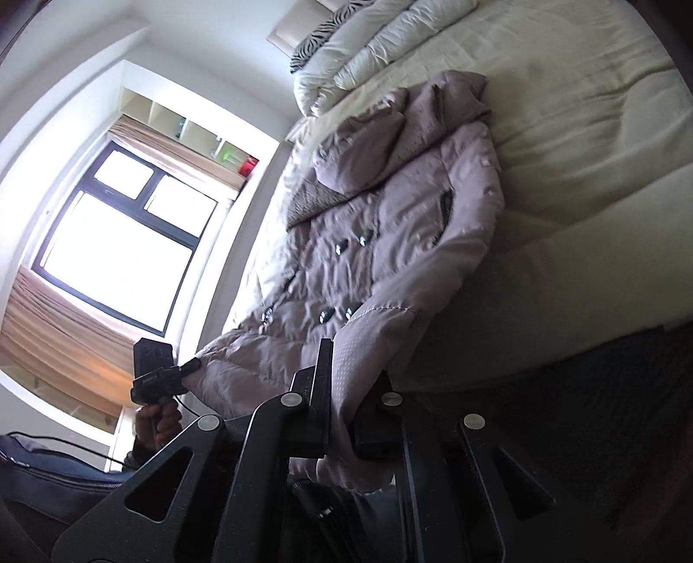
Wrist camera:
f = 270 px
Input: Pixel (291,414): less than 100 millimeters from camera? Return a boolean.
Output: True
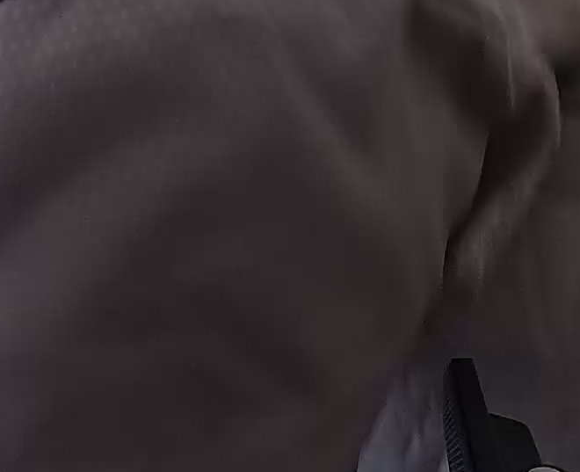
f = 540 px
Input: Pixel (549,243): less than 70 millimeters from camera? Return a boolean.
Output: False
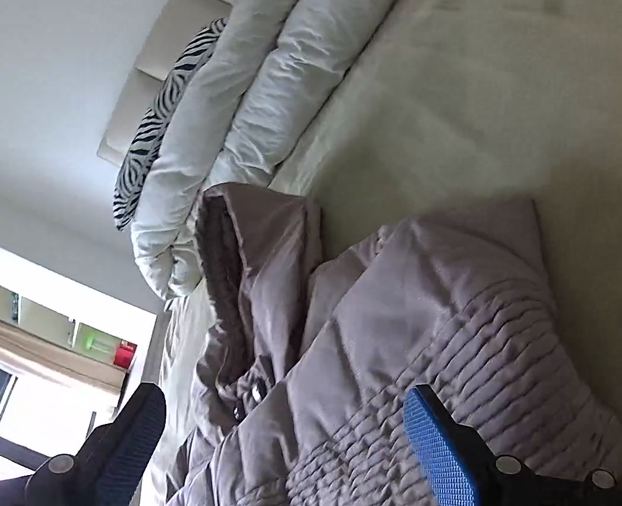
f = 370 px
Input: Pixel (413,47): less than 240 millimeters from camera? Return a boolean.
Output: False
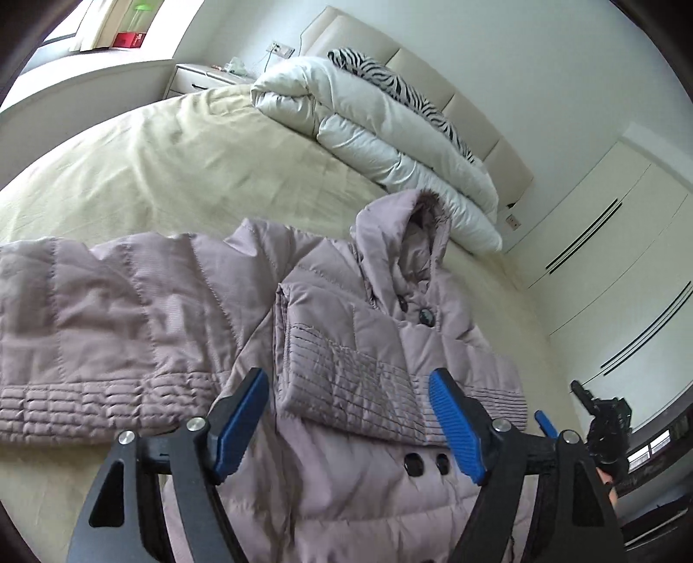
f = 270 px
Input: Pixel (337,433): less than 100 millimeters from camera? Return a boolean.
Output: False
